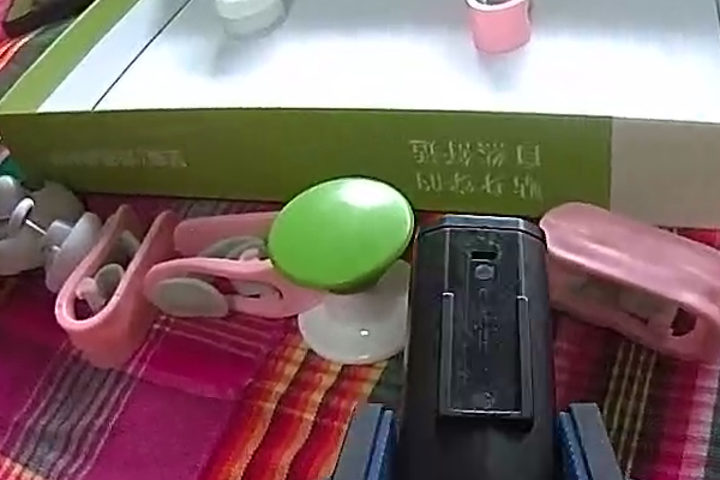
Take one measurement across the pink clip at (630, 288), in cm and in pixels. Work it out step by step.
True size ≈ 2.5 cm
Edges: (616, 331), (652, 225)
Size in the image = √((652 - 616)² + (331 - 225)²) = 112 px
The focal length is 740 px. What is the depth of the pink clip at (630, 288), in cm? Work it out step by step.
Distance from the camera = focal length · true size / size in the image = 740 · 2.5 / 112 = 16.5 cm
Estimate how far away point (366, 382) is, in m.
0.168
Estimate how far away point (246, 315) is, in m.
0.187
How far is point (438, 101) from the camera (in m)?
0.237
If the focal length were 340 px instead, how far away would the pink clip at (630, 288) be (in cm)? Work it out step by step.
Distance from the camera = focal length · true size / size in the image = 340 · 2.5 / 112 = 7.6 cm
